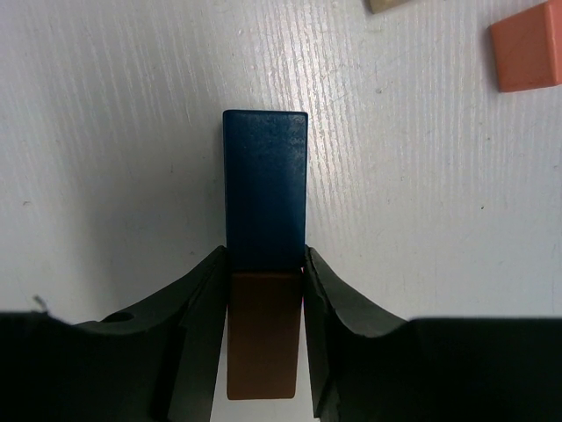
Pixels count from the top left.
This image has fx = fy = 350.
- Shifting my gaze from the red-orange block at pixel x=528, y=39 to the blue block at pixel x=264, y=141 in this shot, do my eyes move right or left?
= left
- Starting above the blue block at pixel x=264, y=141, does the gripper need to move left in the image to reach the red-orange block at pixel x=528, y=39?
= no
- Suppose the image is mirrored top-to-bottom; is the red-orange block at pixel x=528, y=39 then positioned lower in it than the blue block at pixel x=264, y=141?
= yes
